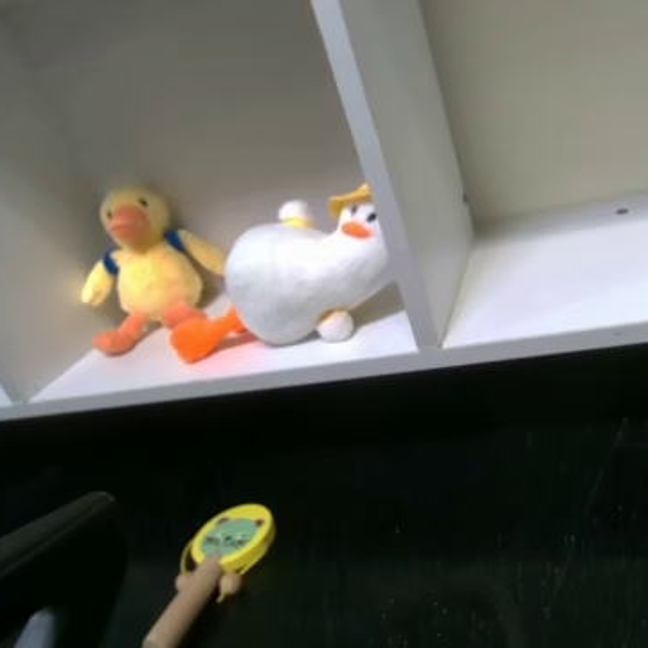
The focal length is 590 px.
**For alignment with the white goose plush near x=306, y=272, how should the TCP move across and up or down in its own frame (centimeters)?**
left 6.4 cm and down 6.2 cm

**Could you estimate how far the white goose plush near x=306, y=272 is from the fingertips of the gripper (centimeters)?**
roughly 26.6 cm

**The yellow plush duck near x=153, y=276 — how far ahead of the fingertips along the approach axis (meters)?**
roughly 0.348 m

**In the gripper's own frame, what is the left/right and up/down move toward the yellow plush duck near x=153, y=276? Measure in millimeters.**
left 204 mm and down 107 mm

